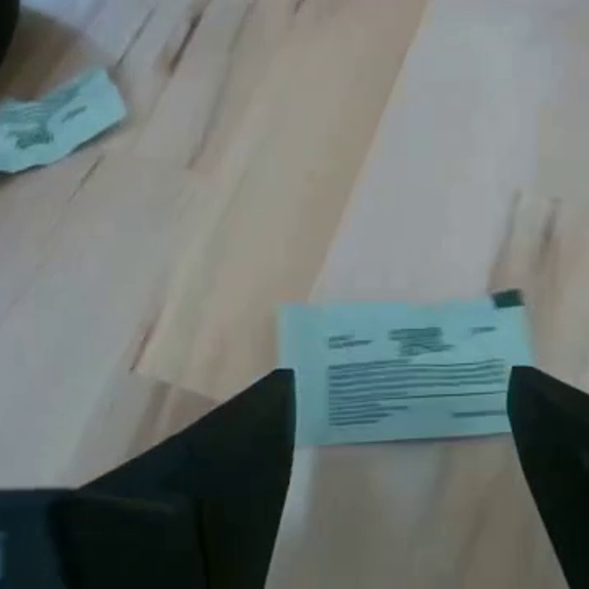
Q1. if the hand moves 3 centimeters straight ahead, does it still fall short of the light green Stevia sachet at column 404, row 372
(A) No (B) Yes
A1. A

